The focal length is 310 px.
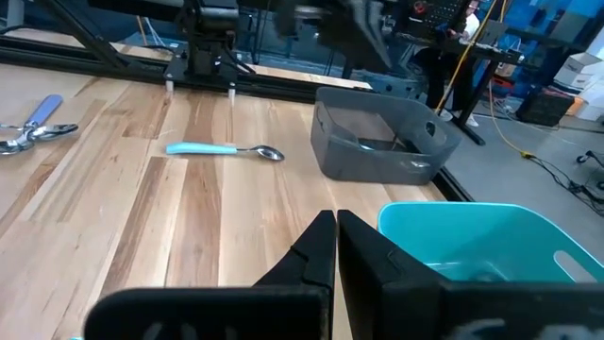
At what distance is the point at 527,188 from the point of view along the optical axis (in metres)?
2.361

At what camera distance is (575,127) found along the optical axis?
3.974 m

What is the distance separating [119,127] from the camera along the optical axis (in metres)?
0.411

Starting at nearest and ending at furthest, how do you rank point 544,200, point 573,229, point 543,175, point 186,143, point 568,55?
point 186,143, point 573,229, point 544,200, point 543,175, point 568,55

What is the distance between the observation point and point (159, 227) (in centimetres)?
29.7

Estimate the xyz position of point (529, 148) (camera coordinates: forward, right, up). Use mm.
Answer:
(3037, 2219, 220)

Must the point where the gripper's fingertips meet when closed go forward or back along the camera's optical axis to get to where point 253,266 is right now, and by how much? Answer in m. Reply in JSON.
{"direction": "forward", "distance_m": 0.175}

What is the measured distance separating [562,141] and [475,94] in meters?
1.382

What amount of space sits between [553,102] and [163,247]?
4482 millimetres

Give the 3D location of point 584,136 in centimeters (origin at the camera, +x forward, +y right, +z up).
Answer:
(376.1, 342.9, 42.5)

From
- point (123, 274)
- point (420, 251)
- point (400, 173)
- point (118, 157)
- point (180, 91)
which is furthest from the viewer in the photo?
point (180, 91)

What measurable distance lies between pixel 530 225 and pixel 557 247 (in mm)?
29

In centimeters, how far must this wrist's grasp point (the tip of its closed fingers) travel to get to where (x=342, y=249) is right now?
2.3

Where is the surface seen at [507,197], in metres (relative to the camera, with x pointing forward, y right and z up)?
(2.177, 1.426, -0.194)

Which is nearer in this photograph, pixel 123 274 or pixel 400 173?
pixel 123 274

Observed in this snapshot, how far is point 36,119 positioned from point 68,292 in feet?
0.882

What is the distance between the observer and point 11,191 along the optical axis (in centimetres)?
29.1

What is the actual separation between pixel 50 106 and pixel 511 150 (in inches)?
133.33

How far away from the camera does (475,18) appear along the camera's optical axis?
2178mm

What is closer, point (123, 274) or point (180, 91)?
point (123, 274)

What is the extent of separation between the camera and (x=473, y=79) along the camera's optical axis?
2.984m

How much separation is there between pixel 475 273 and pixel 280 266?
34.2 cm

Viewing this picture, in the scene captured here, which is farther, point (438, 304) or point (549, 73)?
point (549, 73)

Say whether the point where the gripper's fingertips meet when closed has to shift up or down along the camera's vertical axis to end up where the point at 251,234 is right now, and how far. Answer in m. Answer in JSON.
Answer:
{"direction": "down", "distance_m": 0.047}

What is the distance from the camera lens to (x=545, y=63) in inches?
166.87

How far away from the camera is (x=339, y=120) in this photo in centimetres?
53.5

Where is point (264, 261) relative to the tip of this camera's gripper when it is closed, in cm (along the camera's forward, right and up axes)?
(18.4, -5.2, -6.8)
